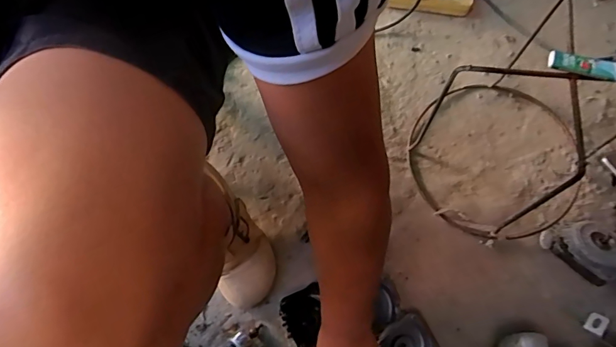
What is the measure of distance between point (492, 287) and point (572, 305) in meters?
0.116

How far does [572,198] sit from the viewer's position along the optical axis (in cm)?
69.3

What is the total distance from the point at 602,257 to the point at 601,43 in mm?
444

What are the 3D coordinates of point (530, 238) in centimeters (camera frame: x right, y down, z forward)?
(35.7, 10.4, 67.9)

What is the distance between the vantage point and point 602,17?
0.822 metres

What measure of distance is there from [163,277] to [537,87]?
763 millimetres

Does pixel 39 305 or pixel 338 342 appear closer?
pixel 39 305

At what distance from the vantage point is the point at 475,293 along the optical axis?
65.9cm

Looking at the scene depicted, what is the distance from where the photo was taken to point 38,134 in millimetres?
195

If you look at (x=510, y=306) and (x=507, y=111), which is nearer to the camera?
(x=510, y=306)

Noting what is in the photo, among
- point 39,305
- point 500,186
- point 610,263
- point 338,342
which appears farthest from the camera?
point 500,186

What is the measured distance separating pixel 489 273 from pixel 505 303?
0.048 metres

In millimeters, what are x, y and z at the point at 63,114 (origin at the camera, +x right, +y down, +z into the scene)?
(-122, -29, 204)

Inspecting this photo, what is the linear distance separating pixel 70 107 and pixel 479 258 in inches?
25.05

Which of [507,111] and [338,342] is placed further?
[507,111]

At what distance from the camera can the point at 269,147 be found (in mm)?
745

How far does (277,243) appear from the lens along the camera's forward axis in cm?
68.8

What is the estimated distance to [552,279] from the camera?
2.164 ft

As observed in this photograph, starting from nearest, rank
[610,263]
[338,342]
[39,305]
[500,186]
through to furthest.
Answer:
1. [39,305]
2. [338,342]
3. [610,263]
4. [500,186]

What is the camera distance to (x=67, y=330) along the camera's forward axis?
161 millimetres

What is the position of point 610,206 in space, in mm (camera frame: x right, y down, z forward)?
(490, 53, 689)

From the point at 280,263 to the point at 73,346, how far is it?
0.521 meters

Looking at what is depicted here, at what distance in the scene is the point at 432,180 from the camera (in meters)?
0.741
